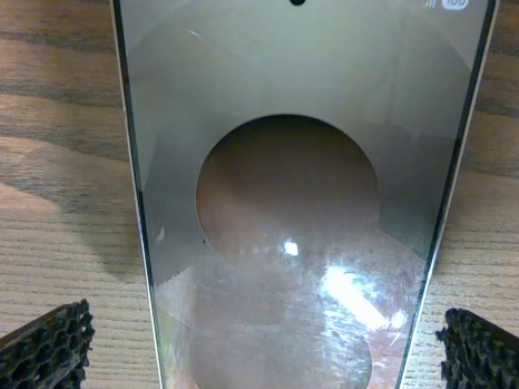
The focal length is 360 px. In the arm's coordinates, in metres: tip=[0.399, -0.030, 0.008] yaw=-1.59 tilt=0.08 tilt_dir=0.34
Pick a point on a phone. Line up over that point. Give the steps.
Phone: pixel (300, 98)
Going straight down, the gripper lands at: (272, 303)
Gap right in the picture ≈ 0.007 m
Gap up in the picture ≈ 0.057 m
Picture right, in the arm's axes = (cos(yaw), sin(yaw)) = (cos(-1.59), sin(-1.59)) = (-0.019, -1.000)
Picture up, in the arm's axes = (-sin(yaw), cos(yaw)) = (1.000, -0.019)
Move = gap right × picture right + gap up × picture up = 0.007 × (-0.019, -1.000) + 0.057 × (1.000, -0.019) = (0.057, -0.008) m
Target = tip + move = (0.399, -0.030) + (0.057, -0.008) = (0.456, -0.038) m
Distance to move = √(0.057² + (-0.008)²) = 0.058 m
Lined up already (within 0.02 m)? 0.058 ≥ 0.02, so no
